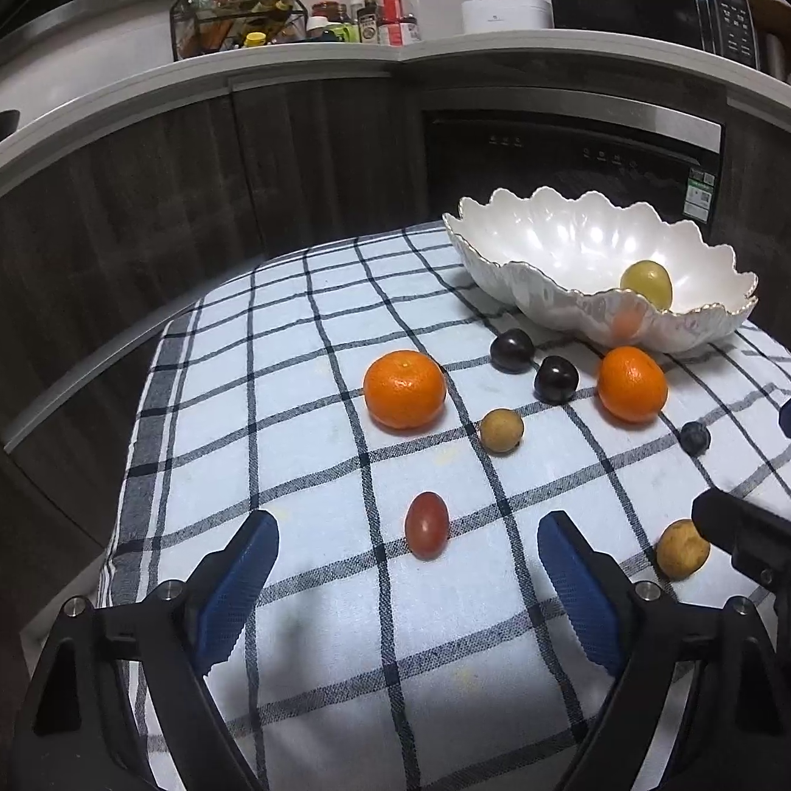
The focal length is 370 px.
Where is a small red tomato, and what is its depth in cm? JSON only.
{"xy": [426, 522], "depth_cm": 15.0}
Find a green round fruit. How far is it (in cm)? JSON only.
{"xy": [646, 278], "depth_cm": 23.2}
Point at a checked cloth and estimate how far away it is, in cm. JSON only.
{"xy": [375, 669], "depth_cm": 11.7}
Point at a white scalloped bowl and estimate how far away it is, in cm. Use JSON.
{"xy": [548, 254], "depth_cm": 35.5}
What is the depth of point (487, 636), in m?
0.123
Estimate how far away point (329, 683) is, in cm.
11.3
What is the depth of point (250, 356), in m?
0.268
